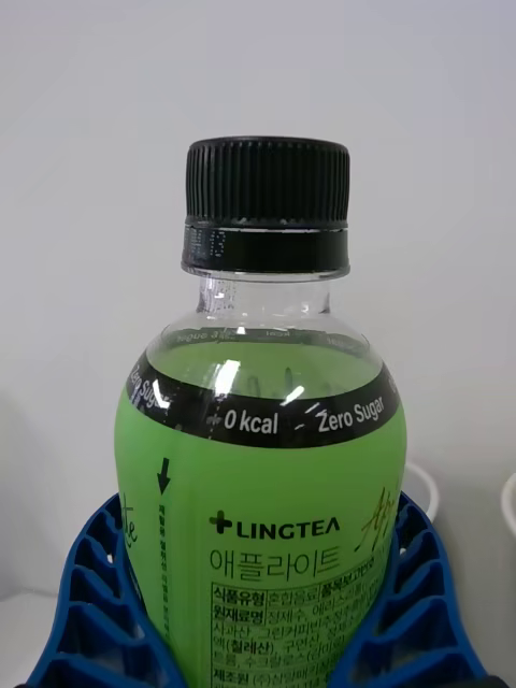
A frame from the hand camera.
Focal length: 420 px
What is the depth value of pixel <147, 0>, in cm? About 38.5 cm.
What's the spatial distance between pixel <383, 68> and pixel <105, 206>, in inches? About 11.9 in.
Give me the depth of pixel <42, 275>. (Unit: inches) About 20.7 in.
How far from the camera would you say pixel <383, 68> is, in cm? About 33.6 cm.
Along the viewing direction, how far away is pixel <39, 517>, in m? About 0.682 m.
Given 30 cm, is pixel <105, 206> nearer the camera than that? No.
